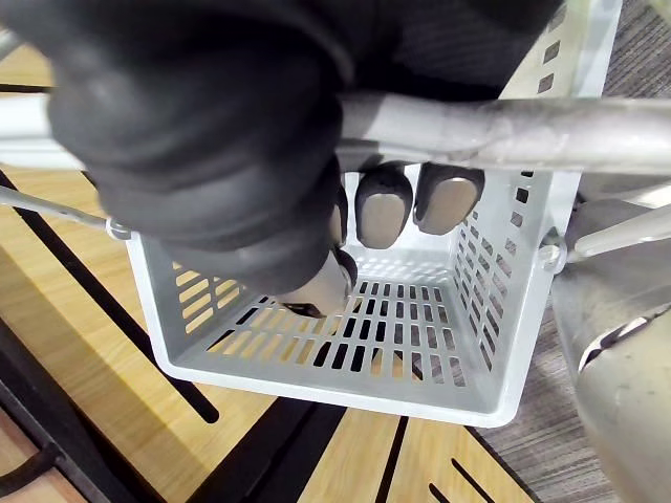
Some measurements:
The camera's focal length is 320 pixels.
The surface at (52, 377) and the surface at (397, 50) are 44 cm apart.
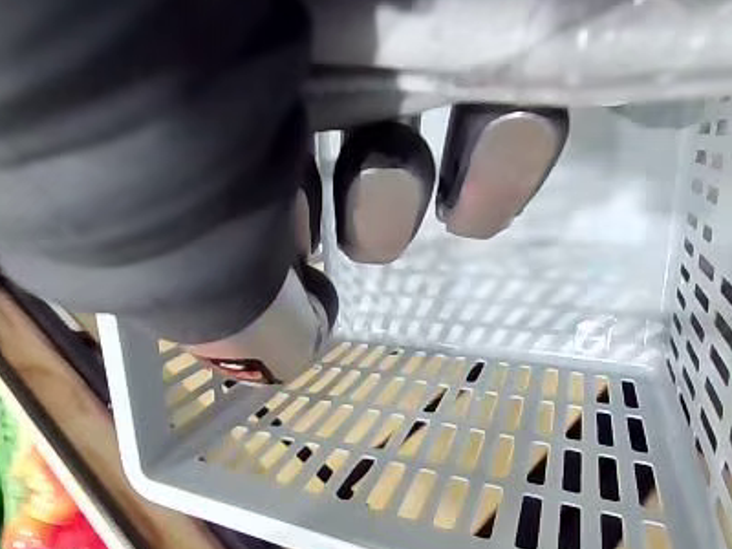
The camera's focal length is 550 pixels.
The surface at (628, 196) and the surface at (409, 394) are 18 cm apart.
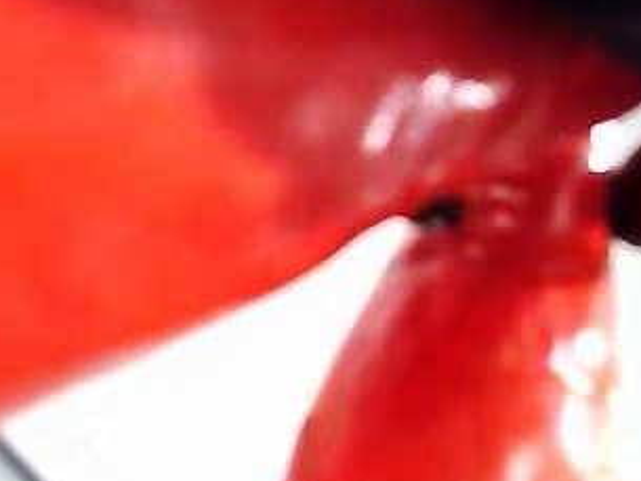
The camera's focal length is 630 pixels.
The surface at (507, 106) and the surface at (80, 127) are 4 cm apart.
